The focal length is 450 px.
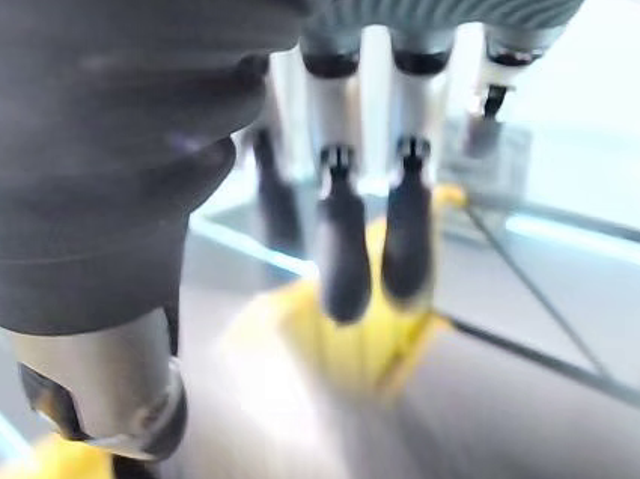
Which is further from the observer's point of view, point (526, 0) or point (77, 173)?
point (526, 0)

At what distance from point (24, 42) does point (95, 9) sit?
0.011m

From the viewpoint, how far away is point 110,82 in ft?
0.264

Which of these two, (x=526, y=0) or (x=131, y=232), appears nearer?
(x=131, y=232)

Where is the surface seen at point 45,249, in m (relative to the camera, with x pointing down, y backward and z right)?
(0.002, -0.095, -0.055)

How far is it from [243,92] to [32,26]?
0.120 ft

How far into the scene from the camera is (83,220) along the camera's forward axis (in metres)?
0.093

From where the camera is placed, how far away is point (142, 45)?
7.8 centimetres

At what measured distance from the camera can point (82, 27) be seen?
0.220ft

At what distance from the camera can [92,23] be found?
67 millimetres

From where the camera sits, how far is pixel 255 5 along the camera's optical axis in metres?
0.079

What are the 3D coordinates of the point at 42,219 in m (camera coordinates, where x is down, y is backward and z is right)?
(-0.004, -0.091, -0.054)

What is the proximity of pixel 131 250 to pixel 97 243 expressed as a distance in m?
0.016

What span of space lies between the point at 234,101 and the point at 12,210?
0.047 m

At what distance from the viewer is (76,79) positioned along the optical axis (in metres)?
0.074

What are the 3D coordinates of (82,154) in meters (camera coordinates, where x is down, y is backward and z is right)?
(-0.015, -0.081, -0.042)

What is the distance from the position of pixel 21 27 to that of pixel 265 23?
0.039 metres

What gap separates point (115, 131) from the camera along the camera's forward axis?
0.275ft

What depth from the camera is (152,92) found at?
0.272 feet
